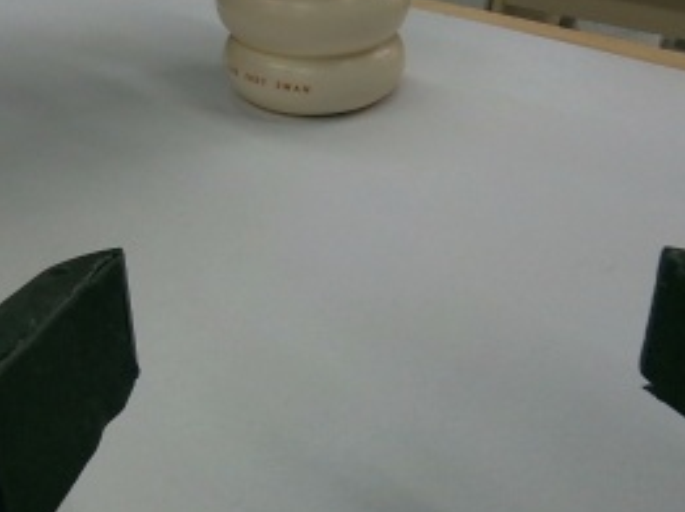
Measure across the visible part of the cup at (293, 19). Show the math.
Real size ~ 9.4 cm
Endpoints: (220, 19), (403, 19)
Size in pixels = 403 - 220 = 183 px
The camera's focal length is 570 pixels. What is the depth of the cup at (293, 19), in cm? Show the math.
Distance from the camera = focal length * real size / size in pixels = 570 * 9.4 / 183 = 29.3 cm
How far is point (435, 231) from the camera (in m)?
0.231
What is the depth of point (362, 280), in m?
0.208
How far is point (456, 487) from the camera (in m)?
0.147
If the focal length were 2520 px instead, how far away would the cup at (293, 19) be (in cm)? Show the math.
Distance from the camera = focal length * real size / size in pixels = 2520 * 9.4 / 183 = 129.4 cm
